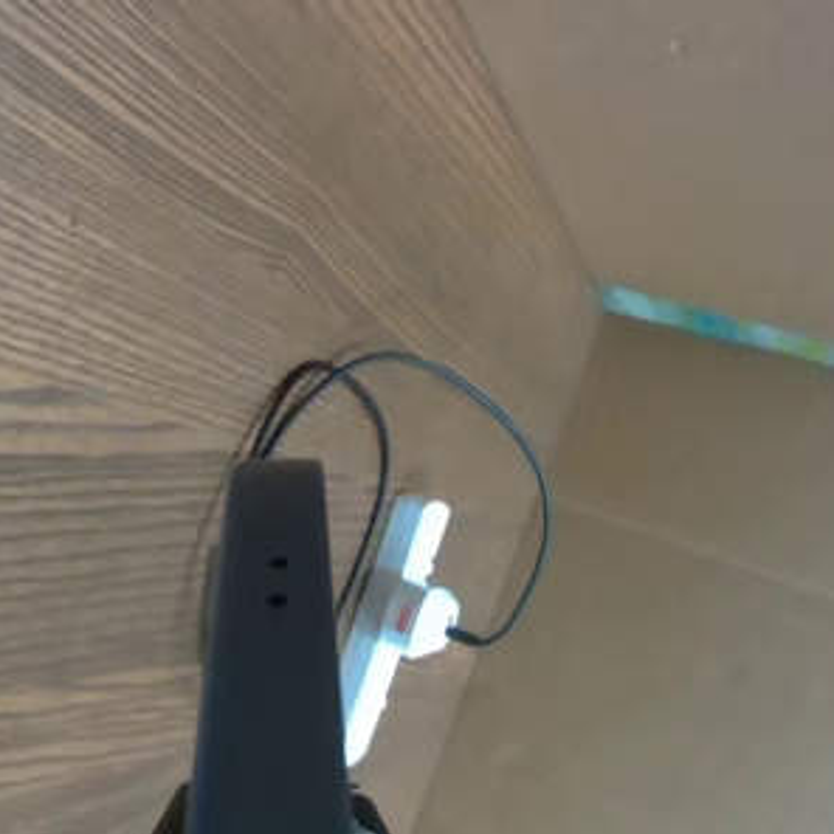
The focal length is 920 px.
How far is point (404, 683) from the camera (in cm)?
82.7
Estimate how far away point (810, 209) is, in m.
0.582
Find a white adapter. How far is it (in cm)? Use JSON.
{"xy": [409, 610], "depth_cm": 62.8}
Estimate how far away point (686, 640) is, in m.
0.927
